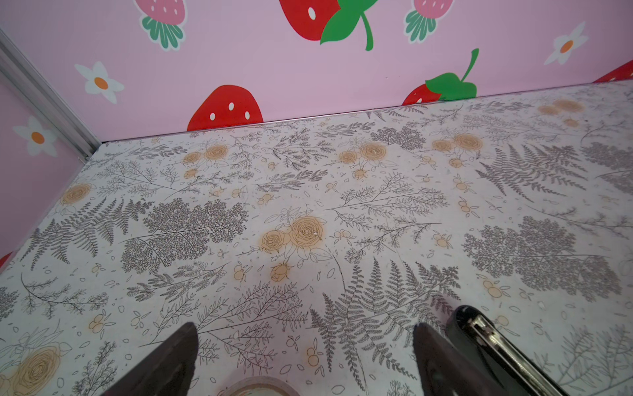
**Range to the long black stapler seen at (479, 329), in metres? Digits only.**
0.173

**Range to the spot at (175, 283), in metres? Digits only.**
0.244

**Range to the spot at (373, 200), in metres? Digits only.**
0.292

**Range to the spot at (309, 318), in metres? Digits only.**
0.213

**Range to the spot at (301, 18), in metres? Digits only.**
0.348

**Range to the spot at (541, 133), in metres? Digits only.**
0.346

